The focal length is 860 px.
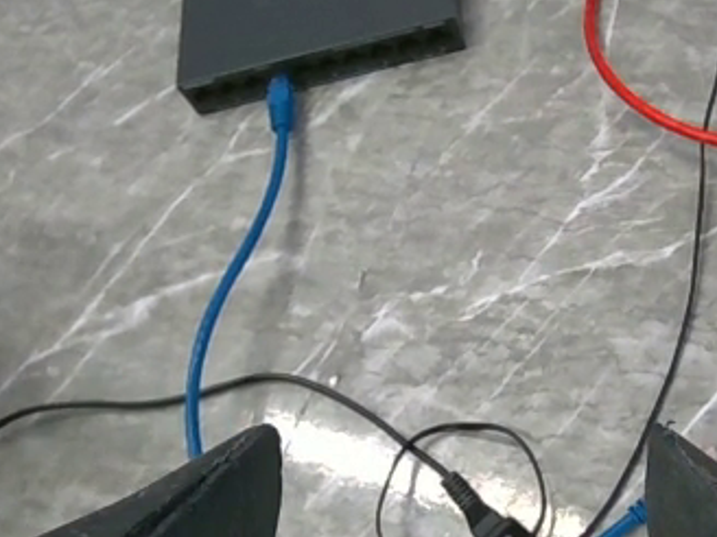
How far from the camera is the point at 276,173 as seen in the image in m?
0.455

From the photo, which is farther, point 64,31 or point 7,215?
point 64,31

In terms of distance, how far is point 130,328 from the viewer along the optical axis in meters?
0.464

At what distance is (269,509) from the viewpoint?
0.142m

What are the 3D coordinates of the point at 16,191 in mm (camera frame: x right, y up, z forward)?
(-197, 44, 541)

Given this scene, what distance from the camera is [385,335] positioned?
1.340ft

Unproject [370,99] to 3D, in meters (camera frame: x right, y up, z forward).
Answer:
(0.008, 0.091, 0.480)

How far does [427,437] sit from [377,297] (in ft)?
0.252

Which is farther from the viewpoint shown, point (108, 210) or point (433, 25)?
point (108, 210)

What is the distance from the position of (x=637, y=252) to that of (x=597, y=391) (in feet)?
0.229

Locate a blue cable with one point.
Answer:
[239, 252]

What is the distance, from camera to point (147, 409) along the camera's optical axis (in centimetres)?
43.7

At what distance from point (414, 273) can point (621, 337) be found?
0.106 meters

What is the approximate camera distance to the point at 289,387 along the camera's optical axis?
41.4 cm

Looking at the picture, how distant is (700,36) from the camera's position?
0.424m

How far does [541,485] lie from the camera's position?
346 millimetres

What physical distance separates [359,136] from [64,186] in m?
0.180

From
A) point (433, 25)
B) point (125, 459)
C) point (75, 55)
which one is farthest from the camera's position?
point (75, 55)
